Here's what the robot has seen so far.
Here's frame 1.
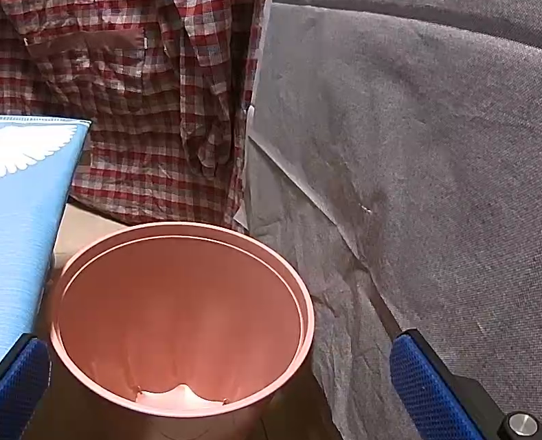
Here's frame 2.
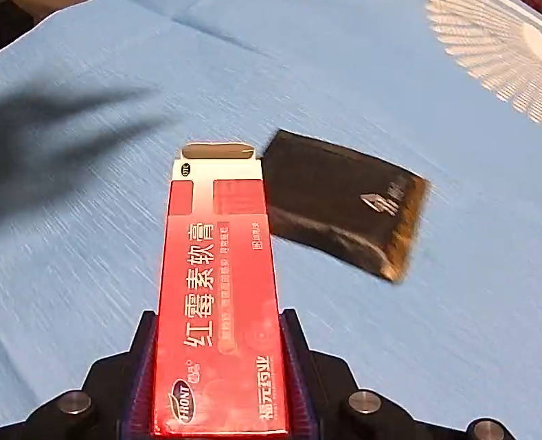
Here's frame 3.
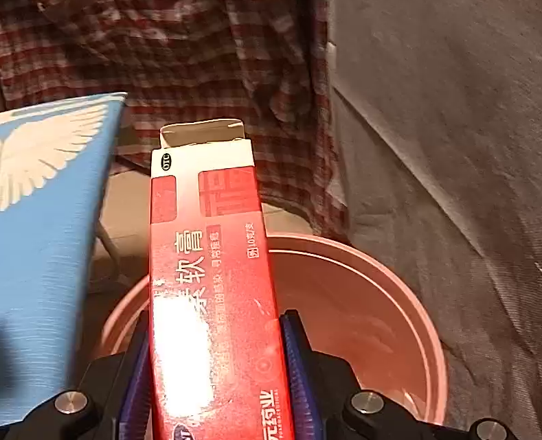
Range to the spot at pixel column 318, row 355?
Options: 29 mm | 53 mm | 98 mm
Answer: 98 mm
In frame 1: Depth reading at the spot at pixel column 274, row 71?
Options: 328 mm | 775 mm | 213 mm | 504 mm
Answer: 504 mm
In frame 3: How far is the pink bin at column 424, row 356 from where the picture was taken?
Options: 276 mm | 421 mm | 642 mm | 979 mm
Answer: 276 mm
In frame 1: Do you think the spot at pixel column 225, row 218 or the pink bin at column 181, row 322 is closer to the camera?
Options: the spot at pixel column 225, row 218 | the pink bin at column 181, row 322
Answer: the pink bin at column 181, row 322
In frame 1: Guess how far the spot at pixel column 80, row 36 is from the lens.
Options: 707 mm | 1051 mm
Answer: 707 mm
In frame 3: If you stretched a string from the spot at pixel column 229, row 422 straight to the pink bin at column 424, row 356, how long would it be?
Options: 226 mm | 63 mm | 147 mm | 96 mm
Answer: 226 mm
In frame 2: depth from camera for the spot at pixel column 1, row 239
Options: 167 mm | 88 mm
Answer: 167 mm
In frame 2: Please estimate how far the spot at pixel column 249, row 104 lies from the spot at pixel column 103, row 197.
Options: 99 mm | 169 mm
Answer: 99 mm
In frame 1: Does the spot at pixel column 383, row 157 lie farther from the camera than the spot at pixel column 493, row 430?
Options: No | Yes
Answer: Yes
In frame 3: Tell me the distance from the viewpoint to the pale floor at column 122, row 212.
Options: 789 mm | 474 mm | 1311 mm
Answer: 789 mm
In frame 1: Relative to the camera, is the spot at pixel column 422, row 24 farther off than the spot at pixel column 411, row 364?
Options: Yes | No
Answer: Yes
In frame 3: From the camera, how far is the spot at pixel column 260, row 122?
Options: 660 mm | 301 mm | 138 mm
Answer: 660 mm
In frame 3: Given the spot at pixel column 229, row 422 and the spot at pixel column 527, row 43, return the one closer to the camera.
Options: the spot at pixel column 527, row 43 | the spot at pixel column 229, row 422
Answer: the spot at pixel column 229, row 422
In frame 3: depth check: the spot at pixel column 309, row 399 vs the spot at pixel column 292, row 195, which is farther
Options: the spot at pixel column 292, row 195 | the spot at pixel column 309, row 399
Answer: the spot at pixel column 292, row 195
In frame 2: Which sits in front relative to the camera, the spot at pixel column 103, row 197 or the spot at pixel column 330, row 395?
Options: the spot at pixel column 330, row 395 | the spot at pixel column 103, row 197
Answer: the spot at pixel column 330, row 395
